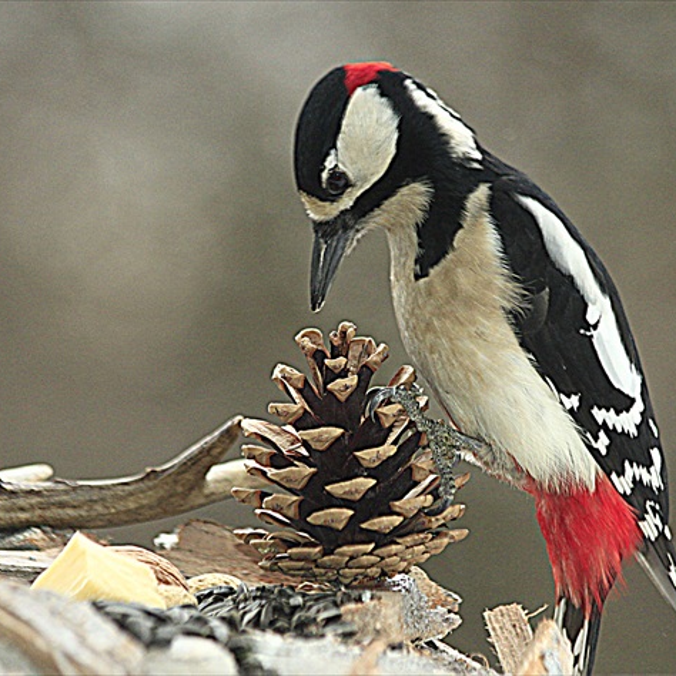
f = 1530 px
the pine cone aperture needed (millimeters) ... 66
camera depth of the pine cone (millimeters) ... 433
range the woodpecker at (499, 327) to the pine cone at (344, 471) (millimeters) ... 65
